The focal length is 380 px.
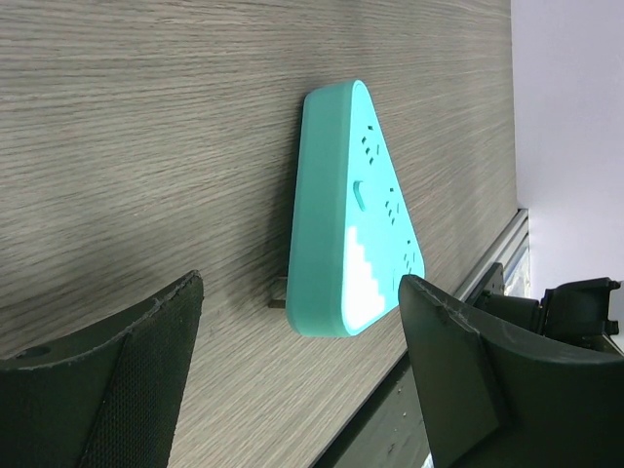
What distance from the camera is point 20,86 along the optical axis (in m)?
0.118

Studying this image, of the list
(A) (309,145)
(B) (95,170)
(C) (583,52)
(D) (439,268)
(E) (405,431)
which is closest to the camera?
(B) (95,170)

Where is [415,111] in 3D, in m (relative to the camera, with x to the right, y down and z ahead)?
(0.088, -0.107, 0.328)

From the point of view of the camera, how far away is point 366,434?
0.937ft

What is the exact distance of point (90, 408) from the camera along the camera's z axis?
7.1cm

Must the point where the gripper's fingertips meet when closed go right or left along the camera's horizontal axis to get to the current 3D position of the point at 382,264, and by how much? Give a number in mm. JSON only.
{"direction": "right", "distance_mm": 42}

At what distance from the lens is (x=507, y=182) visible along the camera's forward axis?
0.575m

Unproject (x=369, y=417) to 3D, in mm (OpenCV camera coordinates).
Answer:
(43, 138, 290)

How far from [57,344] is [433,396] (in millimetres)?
101

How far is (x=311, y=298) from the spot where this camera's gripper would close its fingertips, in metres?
0.028

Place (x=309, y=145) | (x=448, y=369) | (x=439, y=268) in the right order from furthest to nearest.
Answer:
(x=439, y=268) → (x=309, y=145) → (x=448, y=369)

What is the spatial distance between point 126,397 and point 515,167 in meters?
0.656

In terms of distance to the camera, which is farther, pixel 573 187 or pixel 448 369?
pixel 573 187

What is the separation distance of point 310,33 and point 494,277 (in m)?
0.406

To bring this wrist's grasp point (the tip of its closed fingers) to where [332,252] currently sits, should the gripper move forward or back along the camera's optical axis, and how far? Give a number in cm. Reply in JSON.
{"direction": "forward", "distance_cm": 2.8}

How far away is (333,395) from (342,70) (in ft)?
0.695

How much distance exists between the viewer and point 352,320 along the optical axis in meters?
0.174

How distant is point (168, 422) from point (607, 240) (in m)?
0.723

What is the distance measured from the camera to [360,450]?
28.0cm

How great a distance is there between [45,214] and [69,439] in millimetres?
85

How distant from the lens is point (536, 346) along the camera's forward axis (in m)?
0.078

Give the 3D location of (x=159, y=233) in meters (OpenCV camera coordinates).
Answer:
(-0.062, -0.001, 0.155)

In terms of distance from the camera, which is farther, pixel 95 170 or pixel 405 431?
pixel 405 431

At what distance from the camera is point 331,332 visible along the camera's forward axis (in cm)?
17.5

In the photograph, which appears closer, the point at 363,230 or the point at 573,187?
the point at 363,230

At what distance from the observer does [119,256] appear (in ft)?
0.469

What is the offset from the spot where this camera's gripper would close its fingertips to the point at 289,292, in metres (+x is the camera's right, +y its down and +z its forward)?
(-0.008, 0.008, 0.033)
